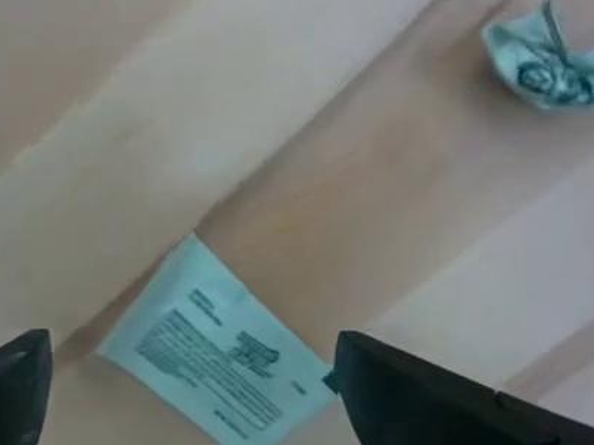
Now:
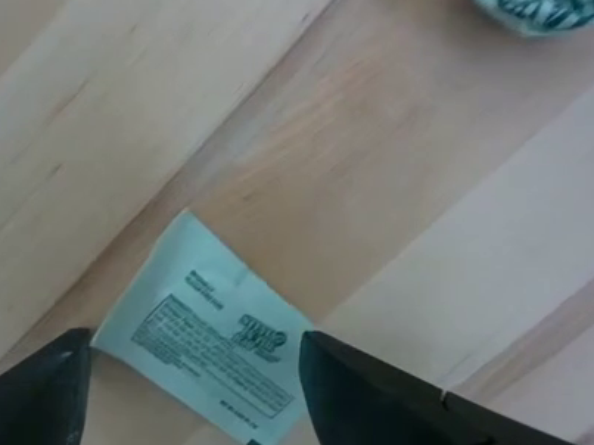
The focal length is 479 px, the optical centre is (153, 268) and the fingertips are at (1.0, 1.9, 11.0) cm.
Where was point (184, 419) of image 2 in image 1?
[179, 426]
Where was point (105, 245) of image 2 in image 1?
[138, 268]
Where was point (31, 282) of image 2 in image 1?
[70, 296]
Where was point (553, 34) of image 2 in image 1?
[566, 109]
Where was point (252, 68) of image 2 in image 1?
[294, 117]
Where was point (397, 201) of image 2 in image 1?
[413, 242]
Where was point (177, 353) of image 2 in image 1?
[176, 364]
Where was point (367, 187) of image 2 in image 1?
[386, 229]
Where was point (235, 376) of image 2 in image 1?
[229, 388]
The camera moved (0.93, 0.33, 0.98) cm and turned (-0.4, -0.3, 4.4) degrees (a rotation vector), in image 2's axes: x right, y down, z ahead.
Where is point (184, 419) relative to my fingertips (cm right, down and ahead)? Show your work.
Match in image 1: (179, 426)
Lens distortion: small
Corrected for the turn = (179, 426) rotated by (0.4, 0.3, -4.4) degrees = (193, 420)
Shift in x = 193 − 184 = 9 px, too small to triangulate
Depth by eye ≈ 11.8 cm
Right of the camera = (x − centre x) × depth / focal length = (184 − 153) × 11.8 / 479 = 0.8 cm
Down from the camera = (y − centre y) × depth / focal length = (419 − 268) × 11.8 / 479 = 3.7 cm
Offset = (right, down, depth) − fingertips = (0.8, 3.7, 11.8) − (1.0, 1.9, 11.0) = (-0.2, 1.8, 0.8) cm
Between the fingers? no
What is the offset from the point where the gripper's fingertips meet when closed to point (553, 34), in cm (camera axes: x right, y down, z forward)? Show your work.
Match in image 1: (566, 109)
Lens distortion: small
Corrected for the turn = (566, 109) rotated by (0.4, 0.3, -4.4) degrees = (558, 73)
Shift in y = 73 − 34 = 39 px
Pixels from centre = 73 − 268 = -195 px
Depth = (focal length × move down − pixels from centre × move ahead) / shift = (479 × 0.33 − (-195) × 0.98) / 39 = (158.07 − (-191.1)) / 39 = 349.17 / 39 = 9.0 cm
Right of the camera = (x − centre x) × depth / focal length = (553 − 153) × 9.0 / 479 = 7.5 cm
Down from the camera = (y − centre y) × depth / focal length = (34 − 268) × 9.0 / 479 = -4.4 cm
Offset = (right, down, depth) − fingertips = (7.5, -4.4, 9.0) − (1.0, 1.9, 11.0) = (6.5, -6.3, -2.0) cm
Between the fingers? no
